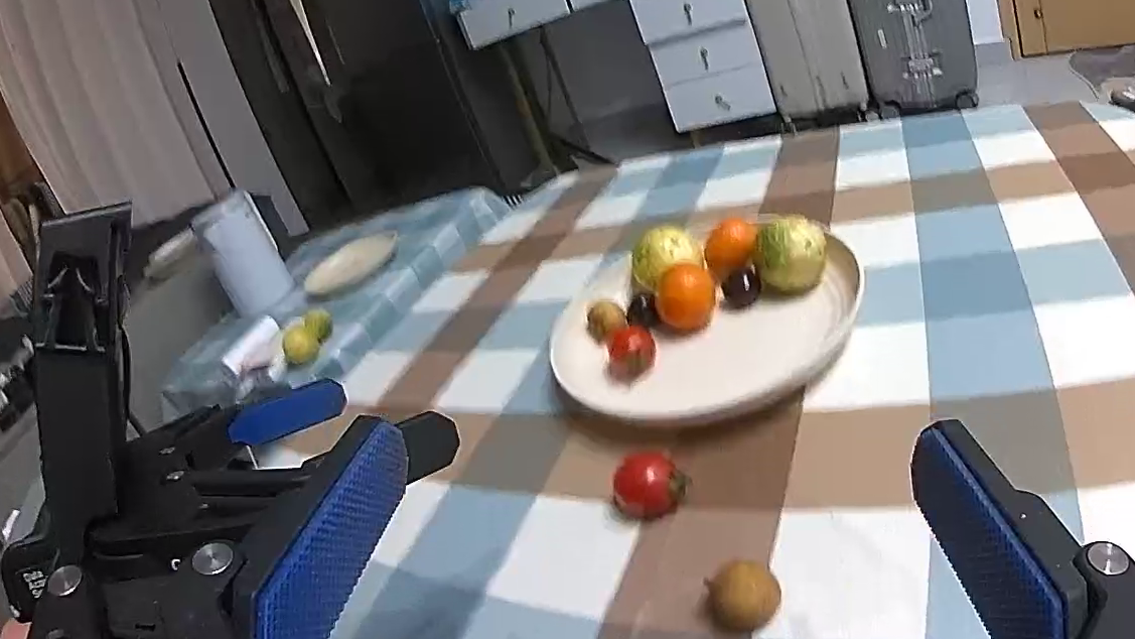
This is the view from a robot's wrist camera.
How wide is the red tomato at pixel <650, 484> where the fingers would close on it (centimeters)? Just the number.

3.4

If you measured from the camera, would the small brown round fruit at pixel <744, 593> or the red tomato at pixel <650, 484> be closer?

small brown round fruit

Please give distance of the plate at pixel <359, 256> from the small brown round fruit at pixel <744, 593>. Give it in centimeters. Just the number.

101.9

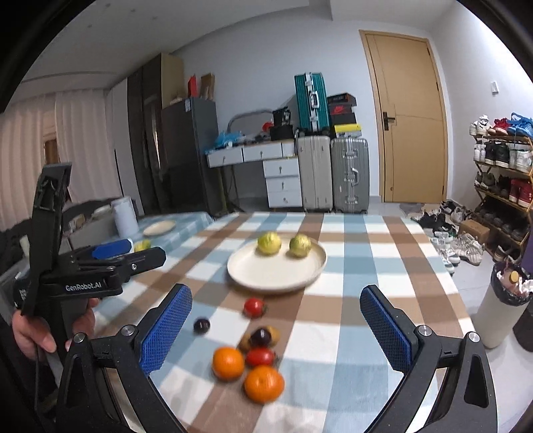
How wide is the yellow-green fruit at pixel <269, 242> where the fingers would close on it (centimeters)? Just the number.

5.2

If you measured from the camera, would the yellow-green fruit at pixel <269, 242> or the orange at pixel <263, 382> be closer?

orange

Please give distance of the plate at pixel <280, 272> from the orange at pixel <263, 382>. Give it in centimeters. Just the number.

24.1

